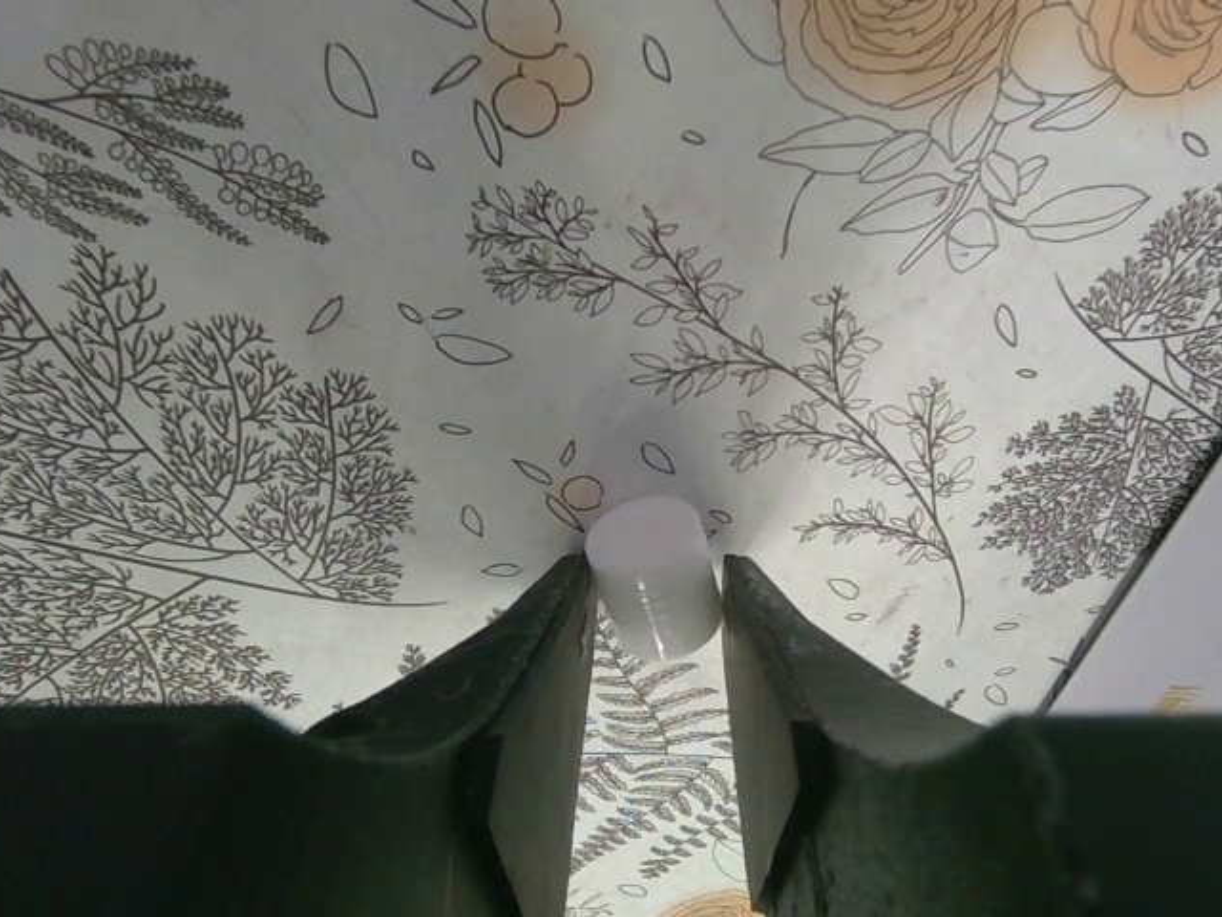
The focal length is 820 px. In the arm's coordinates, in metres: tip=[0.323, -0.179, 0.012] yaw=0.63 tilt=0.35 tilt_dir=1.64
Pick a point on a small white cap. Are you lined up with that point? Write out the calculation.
Small white cap: at (653, 545)
Spot straight below the gripper: (652, 570)
Offset right in the image ≈ -0.002 m
Offset up in the image ≈ 0.011 m
Image right, in the arm's axes = (cos(yaw), sin(yaw)) = (cos(0.63), sin(0.63)) = (0.808, 0.589)
Image up, in the arm's axes = (-sin(yaw), cos(yaw)) = (-0.589, 0.808)
Move = offset right × image right + offset up × image up = -0.002 × (0.808, 0.589) + 0.011 × (-0.589, 0.808) = (-0.008, 0.008) m
Goal = tip + move = (0.323, -0.179) + (-0.008, 0.008) = (0.315, -0.171) m
Length of the move = √((-0.008)² + 0.008²) = 0.011 m
Lined up (within 0.02 m)? 0.011 < 0.02, so yes
